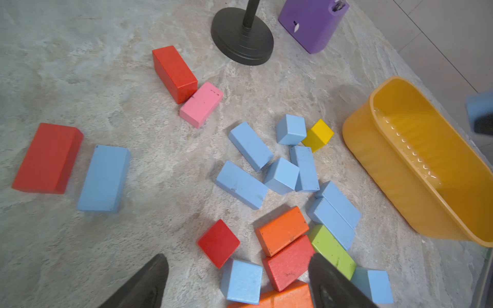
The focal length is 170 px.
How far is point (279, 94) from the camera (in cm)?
28.1
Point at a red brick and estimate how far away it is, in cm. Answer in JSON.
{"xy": [48, 157], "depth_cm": 15.2}
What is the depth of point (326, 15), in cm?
29.3
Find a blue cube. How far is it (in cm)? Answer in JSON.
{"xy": [242, 280], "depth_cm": 15.2}
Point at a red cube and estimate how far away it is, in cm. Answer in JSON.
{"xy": [218, 243], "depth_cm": 15.5}
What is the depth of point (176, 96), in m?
0.212
